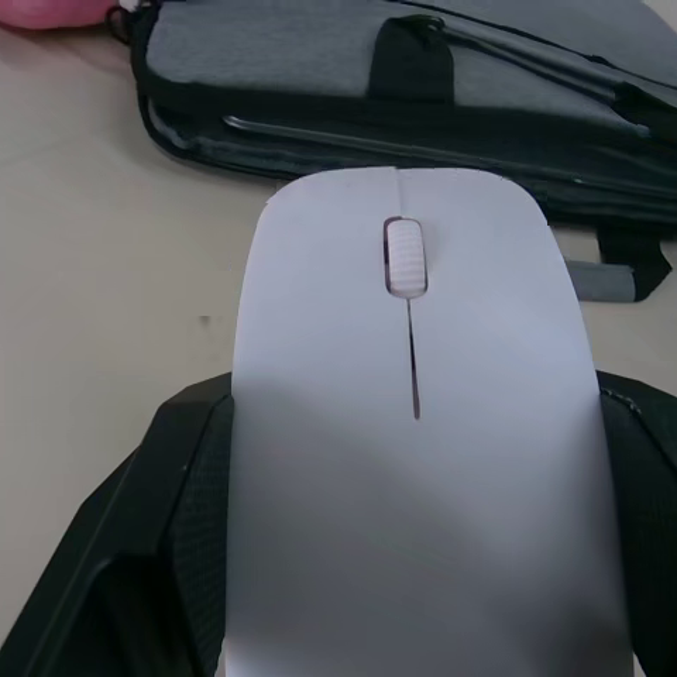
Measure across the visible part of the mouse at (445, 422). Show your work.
True size ~ 5.2 cm
Edges: (234, 422), (601, 422)
Size in pixels = 601 - 234 = 367 px
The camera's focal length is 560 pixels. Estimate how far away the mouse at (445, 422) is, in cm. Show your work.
Depth = focal length * true size / size in pixels = 560 * 5.2 / 367 = 7.9 cm
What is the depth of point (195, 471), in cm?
6.3
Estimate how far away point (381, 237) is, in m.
0.093
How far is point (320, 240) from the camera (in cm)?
9.4
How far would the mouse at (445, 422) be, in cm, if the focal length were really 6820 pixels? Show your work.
Depth = focal length * true size / size in pixels = 6820 * 5.2 / 367 = 96.6 cm
